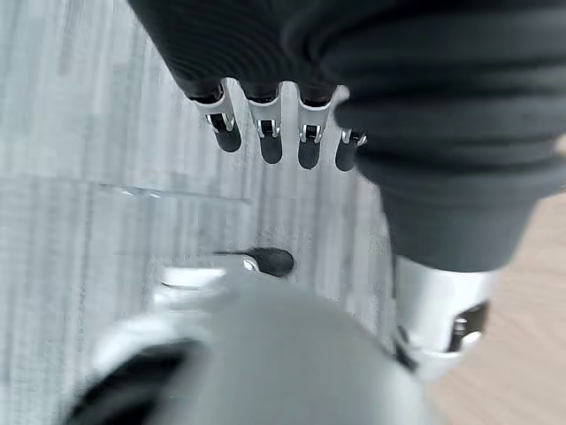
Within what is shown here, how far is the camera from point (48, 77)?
1.874 ft

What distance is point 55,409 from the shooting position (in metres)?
0.54

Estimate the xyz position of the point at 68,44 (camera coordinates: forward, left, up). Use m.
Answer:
(0.581, 0.462, 0.382)

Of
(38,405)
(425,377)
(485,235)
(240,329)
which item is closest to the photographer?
(485,235)

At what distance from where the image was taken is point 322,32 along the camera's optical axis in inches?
2.04

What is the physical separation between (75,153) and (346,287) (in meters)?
0.63

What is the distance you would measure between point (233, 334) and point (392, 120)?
10.2 cm

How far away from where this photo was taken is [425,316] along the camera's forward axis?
0.07 meters

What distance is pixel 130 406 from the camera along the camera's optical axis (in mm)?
107

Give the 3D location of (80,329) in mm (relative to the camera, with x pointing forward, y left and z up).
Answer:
(554, 415, -202)

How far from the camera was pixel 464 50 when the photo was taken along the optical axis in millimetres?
39

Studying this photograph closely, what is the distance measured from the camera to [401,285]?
0.07 meters

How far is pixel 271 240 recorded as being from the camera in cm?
61.3

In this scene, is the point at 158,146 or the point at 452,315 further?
the point at 158,146

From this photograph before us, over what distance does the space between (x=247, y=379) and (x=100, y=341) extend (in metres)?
0.61

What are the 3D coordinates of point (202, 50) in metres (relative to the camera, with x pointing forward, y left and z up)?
(0.075, 0.023, 0.047)

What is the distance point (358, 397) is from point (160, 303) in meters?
0.13

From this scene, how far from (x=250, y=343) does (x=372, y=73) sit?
9.9 centimetres

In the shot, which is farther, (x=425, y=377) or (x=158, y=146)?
(x=158, y=146)

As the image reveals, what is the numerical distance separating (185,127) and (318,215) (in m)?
0.35

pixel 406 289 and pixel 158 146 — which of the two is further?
pixel 158 146

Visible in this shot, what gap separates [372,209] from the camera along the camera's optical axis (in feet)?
2.11

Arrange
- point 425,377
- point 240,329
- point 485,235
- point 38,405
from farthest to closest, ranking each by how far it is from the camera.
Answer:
point 38,405
point 240,329
point 425,377
point 485,235
